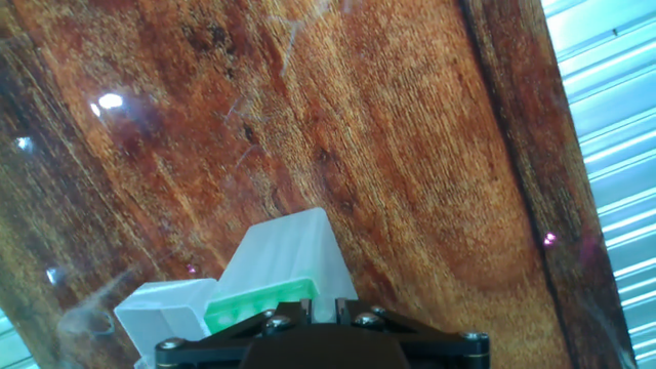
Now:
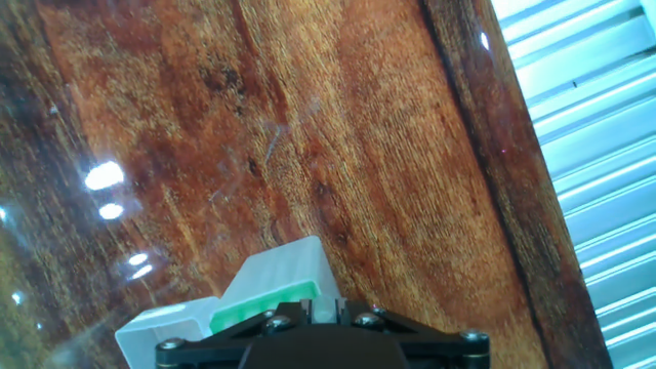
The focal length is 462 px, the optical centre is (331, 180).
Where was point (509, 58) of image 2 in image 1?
[540, 5]
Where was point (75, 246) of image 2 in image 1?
[71, 217]
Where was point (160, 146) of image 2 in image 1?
[147, 113]
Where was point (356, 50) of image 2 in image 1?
[361, 0]
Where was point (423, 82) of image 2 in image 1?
[439, 35]
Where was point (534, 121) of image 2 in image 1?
[564, 77]
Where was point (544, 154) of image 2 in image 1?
[573, 114]
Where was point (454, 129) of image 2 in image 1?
[473, 89]
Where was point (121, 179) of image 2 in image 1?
[109, 149]
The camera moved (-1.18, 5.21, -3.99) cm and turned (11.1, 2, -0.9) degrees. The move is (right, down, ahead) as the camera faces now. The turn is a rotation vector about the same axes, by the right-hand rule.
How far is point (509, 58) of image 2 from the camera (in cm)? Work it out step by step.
In image 1: (540, 5)
Lens distortion: small
Corrected for the turn = (540, 5) rotated by (-11.1, -2, 0.9) degrees = (513, 106)
Shift in y = 106 - 58 = 48 px
Pixels from centre = 106 - 180 = -74 px
Depth = (focal length * move down - pixels from centre * move ahead) / shift = (462 * 5.21 - (-74) * (-3.99)) / 48 = (2407.02 - 295.26) / 48 = 2111.76 / 48 = 44.0 cm
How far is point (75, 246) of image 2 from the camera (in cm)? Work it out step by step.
In image 1: (71, 217)
Lens distortion: small
Corrected for the turn = (71, 217) rotated by (-11.1, -2, 0.9) degrees = (38, 307)
Shift in y = 307 - 246 = 61 px
Pixels from centre = 307 - 180 = 127 px
Depth = (focal length * move down - pixels from centre * move ahead) / shift = (462 * 5.21 - 127 * (-3.99)) / 61 = (2407.02 - (-506.73)) / 61 = 2913.75 / 61 = 47.8 cm
